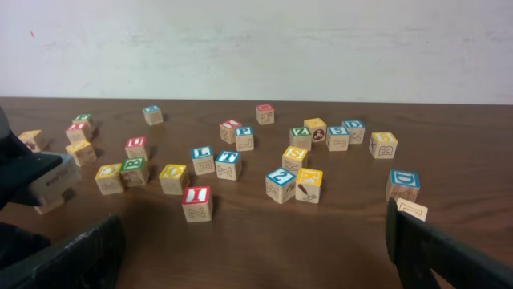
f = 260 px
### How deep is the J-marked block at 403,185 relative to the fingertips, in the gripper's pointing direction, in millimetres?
196 millimetres

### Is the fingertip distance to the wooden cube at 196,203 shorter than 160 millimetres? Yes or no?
no

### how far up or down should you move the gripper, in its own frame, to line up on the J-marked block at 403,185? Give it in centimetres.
down: 10.6 centimetres

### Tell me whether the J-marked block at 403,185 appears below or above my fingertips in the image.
above

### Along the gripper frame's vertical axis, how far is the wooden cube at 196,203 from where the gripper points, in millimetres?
down: 115 millimetres

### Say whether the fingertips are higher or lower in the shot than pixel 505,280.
higher

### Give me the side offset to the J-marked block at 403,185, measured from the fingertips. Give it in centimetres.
right: 18.2 centimetres

